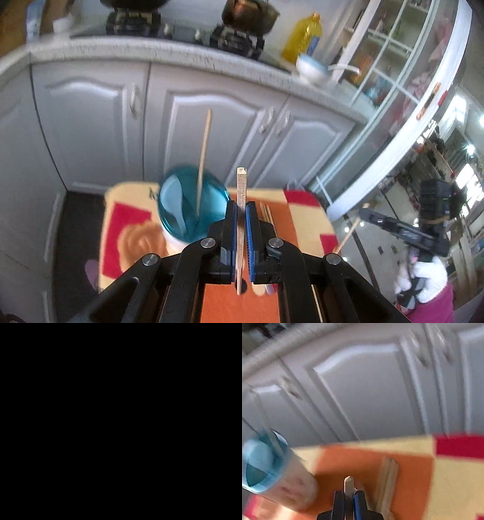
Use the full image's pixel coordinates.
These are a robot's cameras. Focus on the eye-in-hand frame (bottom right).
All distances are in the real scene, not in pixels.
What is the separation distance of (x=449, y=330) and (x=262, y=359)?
55.7 centimetres

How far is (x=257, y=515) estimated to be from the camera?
0.368 meters

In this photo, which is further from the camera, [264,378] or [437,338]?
[264,378]

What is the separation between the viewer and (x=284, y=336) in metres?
0.469

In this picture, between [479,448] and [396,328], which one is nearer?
[479,448]

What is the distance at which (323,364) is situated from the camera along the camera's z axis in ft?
1.831

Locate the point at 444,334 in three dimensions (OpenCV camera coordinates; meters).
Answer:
(0.212, -0.229, 0.420)

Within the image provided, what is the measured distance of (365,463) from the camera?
1.211 ft

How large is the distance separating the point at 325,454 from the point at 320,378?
28.0 centimetres

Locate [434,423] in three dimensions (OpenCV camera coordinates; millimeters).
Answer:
(257, 0, 649)

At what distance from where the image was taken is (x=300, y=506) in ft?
1.096

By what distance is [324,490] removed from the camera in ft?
1.173

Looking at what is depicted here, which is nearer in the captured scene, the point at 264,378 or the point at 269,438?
the point at 269,438

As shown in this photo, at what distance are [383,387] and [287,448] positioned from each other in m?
0.373

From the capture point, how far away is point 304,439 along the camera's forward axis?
86.8 cm

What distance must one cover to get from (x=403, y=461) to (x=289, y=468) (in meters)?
0.205

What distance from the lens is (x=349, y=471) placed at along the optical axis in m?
0.370
